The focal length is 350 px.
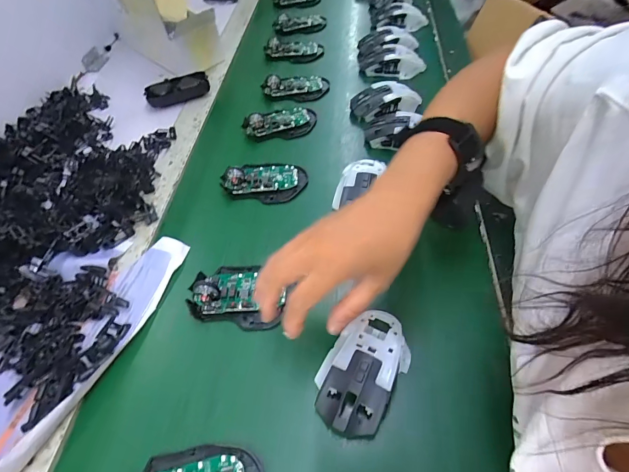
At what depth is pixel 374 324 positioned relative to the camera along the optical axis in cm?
34.4

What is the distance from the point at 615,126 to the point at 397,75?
477 millimetres

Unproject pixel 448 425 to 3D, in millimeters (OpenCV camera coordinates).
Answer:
(136, 192, 355)

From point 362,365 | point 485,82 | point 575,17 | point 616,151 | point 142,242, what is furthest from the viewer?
point 575,17

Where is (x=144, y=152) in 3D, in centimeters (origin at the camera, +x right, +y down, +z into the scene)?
(-26.4, -13.0, 54.2)

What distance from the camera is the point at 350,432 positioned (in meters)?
0.287

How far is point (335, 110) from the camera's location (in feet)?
1.920

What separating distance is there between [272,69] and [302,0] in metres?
0.315

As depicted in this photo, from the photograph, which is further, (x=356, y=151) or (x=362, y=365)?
(x=356, y=151)

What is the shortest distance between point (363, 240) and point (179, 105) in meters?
0.497

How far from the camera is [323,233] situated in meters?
0.262

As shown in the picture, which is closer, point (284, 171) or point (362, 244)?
point (362, 244)

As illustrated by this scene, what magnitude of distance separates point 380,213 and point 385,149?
0.278 m

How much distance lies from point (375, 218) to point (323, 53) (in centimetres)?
55.3

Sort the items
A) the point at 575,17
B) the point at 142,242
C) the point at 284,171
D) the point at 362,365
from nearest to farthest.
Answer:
1. the point at 362,365
2. the point at 142,242
3. the point at 284,171
4. the point at 575,17

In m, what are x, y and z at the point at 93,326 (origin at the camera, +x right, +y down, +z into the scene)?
(-0.235, 0.096, 0.365)

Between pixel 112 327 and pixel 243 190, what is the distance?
22.1 cm

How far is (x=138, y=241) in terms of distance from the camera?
43.6 centimetres

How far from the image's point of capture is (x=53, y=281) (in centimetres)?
39.2

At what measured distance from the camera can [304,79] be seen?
634 millimetres

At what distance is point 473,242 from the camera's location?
16.78 inches

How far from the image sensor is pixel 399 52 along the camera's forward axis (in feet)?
2.117

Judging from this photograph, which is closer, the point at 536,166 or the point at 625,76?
the point at 625,76
